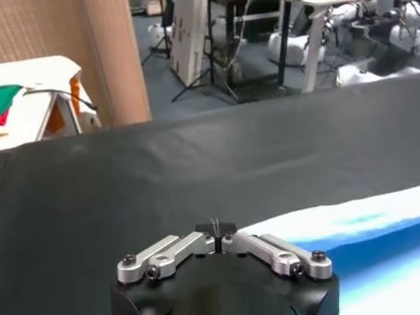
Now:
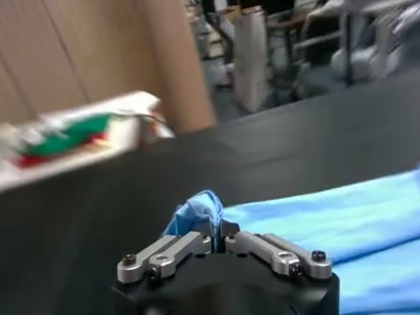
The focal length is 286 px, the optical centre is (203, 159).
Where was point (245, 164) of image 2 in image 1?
[170, 183]
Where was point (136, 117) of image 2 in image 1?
[47, 92]
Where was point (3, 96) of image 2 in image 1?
out of view
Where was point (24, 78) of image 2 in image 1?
out of view
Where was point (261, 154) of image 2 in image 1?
[188, 171]
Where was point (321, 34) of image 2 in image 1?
[261, 12]
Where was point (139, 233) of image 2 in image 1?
[31, 275]
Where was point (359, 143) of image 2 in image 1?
[290, 170]
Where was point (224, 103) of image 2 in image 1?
[159, 70]
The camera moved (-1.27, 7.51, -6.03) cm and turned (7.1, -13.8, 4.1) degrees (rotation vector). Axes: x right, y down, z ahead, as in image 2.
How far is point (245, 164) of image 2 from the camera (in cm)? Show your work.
Match in image 1: (170, 183)
Lens distortion: small
Without the rotation = (170, 183) rotated by (-7.1, 13.8, -4.1) degrees = (242, 219)
Shift in y = 219 − 164 = 55 px
Pixels from centre = 219 − 159 = 60 px
Depth = (focal length × move down − pixels from centre × move ahead) / shift = (286 × 7.51 − 60 × (-6.03)) / 55 = (2147.86 − (-361.8)) / 55 = 2509.66 / 55 = 45.6 cm
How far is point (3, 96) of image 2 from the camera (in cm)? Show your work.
Match in image 1: out of view, so can't triangulate
Estimated depth ≈ 175.7 cm
